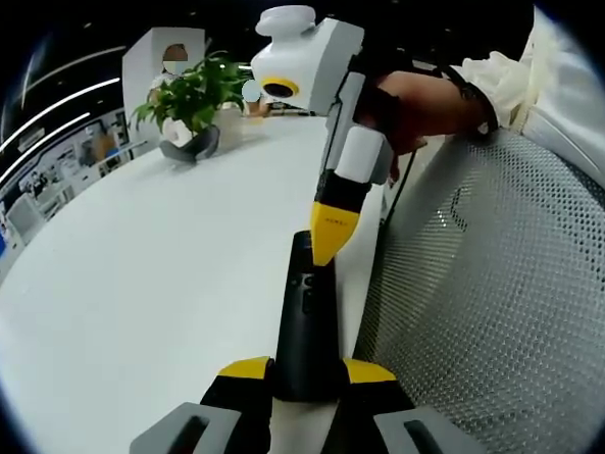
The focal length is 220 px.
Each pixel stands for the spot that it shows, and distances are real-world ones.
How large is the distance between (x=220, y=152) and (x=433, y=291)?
60.2cm

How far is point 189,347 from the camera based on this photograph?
123mm

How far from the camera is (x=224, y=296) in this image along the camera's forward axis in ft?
0.53

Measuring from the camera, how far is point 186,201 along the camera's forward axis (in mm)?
314

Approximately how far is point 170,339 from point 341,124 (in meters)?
0.19

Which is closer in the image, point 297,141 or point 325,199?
point 325,199

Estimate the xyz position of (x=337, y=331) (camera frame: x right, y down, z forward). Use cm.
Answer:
(2.2, 6.5, 12.3)

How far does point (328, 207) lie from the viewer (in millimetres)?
131

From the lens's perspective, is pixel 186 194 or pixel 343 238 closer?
pixel 343 238

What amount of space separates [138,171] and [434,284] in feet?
2.64

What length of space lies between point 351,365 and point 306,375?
0.02 m

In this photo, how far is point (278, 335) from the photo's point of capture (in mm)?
135

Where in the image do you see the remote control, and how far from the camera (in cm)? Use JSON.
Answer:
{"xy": [306, 325], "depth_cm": 12.1}

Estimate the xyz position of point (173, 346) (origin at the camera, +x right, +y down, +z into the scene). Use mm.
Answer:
(-98, 86, 122)

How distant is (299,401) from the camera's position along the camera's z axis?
87mm

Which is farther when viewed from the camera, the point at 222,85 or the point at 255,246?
the point at 222,85

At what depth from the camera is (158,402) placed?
0.271 ft

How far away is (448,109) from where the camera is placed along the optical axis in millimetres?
123
